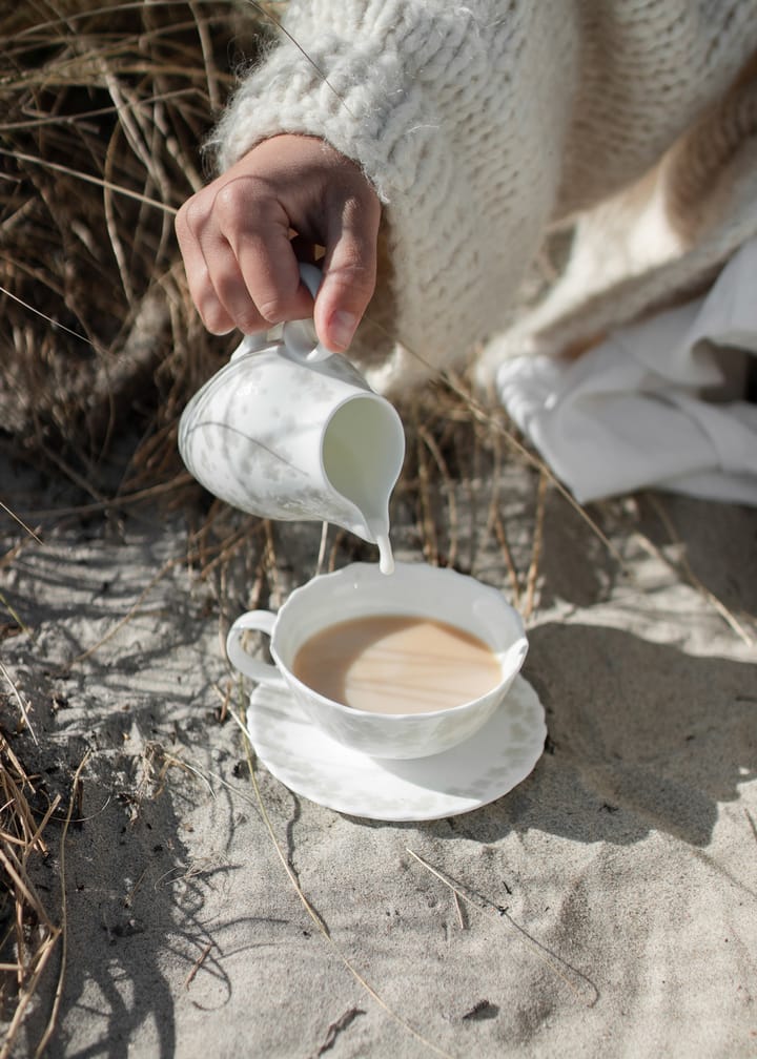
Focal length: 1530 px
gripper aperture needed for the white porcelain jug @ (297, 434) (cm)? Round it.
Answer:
8 cm.
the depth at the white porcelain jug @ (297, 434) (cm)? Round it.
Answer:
64 cm.
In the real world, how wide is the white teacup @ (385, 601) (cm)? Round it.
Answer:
9 cm.
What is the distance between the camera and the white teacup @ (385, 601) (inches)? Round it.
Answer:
30 in.
